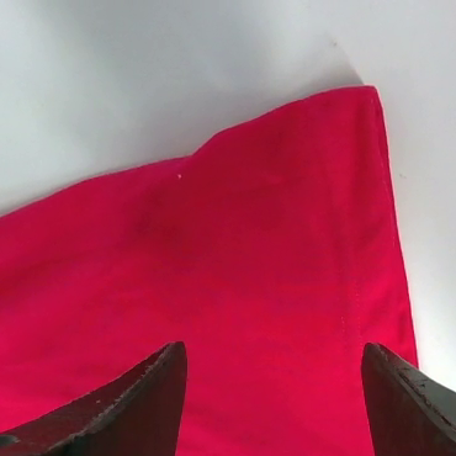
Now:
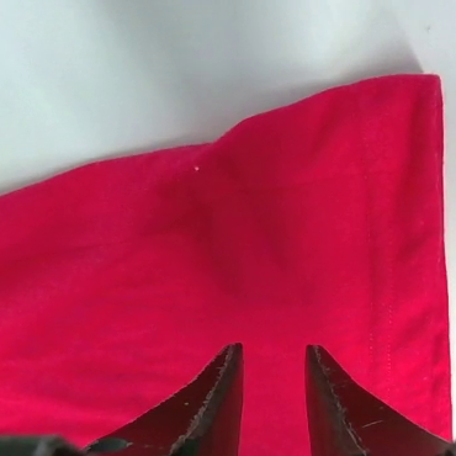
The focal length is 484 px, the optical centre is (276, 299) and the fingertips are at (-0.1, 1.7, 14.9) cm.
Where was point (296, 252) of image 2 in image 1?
[269, 248]
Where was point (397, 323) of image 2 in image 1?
[364, 306]
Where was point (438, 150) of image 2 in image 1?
[381, 150]
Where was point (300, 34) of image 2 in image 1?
[256, 59]
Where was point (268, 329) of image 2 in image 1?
[248, 322]
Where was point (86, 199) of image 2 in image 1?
[82, 212]
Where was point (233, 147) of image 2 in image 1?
[208, 157]
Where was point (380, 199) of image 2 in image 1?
[337, 195]
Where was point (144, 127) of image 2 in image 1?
[129, 146]
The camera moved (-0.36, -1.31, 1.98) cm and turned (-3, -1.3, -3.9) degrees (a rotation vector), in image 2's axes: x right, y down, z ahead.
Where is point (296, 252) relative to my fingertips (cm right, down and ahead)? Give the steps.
In image 1: (269, 248)
Lens distortion: small
With the camera's turn undone = (269, 248) rotated by (3, 1.3, 3.9) degrees = (284, 222)
Parallax in y = 222 - 252 = -30 px
Pixels from centre = 222 - 299 = -77 px
Depth = (focal length * move down - pixels from centre * move ahead) / parallax = (484 * (-1.31) - (-77) * 1.98) / (-30) = (-634.04 - (-152.46)) / (-30) = -481.58 / (-30) = 16.1 cm
Right of the camera = (x - centre x) * depth / focal length = (296 - 276) * 16.1 / 484 = 0.7 cm
Down from the camera = (y - centre y) * depth / focal length = (252 - 299) * 16.1 / 484 = -1.6 cm
From the fingertips = (right, down, depth) - fingertips = (0.7, -1.6, 16.1) - (-0.1, 1.7, 14.9) = (0.8, -3.3, 1.2) cm
Would the fingertips close on that exact spot? no
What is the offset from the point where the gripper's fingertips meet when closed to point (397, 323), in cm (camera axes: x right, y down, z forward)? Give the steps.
In image 1: (364, 306)
Lens distortion: small
With the camera's turn undone = (364, 306) rotated by (3, 1.3, 3.9) degrees = (376, 287)
Parallax in y = 287 - 323 = -36 px
Pixels from centre = 287 - 299 = -12 px
Depth = (focal length * move down - pixels from centre * move ahead) / parallax = (484 * (-1.31) - (-12) * 1.98) / (-36) = (-634.04 - (-23.76)) / (-36) = -610.28 / (-36) = 17.0 cm
Right of the camera = (x - centre x) * depth / focal length = (397 - 276) * 17.0 / 484 = 4.2 cm
Down from the camera = (y - centre y) * depth / focal length = (323 - 299) * 17.0 / 484 = 0.8 cm
From the fingertips = (right, down, depth) - fingertips = (4.2, 0.8, 17.0) - (-0.1, 1.7, 14.9) = (4.3, -0.9, 2.1) cm
Would the fingertips close on that exact spot? no
